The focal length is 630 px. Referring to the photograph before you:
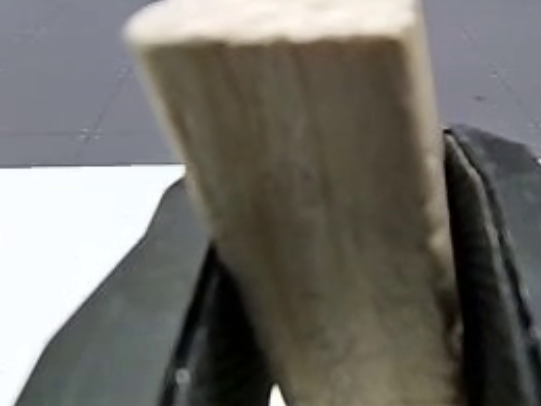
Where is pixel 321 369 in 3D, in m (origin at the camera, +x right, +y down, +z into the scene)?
(0.006, 0.019, 0.075)

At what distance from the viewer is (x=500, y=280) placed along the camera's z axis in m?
0.059

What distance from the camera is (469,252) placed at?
0.066m

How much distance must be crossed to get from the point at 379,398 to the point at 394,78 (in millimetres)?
40

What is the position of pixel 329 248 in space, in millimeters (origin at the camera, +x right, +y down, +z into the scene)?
(6, 5, 64)

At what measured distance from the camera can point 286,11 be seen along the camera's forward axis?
0.186ft

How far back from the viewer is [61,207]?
421 mm

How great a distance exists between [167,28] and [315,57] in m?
0.013

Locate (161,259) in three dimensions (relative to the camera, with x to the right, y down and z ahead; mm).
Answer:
(-11, 6, 70)

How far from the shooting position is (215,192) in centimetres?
6.4

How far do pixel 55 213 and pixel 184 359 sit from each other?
37.5cm

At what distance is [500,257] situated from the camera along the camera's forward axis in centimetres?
6.0

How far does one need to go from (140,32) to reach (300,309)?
0.106ft

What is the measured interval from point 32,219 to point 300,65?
383 millimetres

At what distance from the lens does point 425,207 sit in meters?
0.061

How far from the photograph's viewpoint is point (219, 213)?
0.065m

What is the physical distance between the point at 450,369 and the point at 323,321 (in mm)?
16

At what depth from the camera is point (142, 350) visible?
62 millimetres
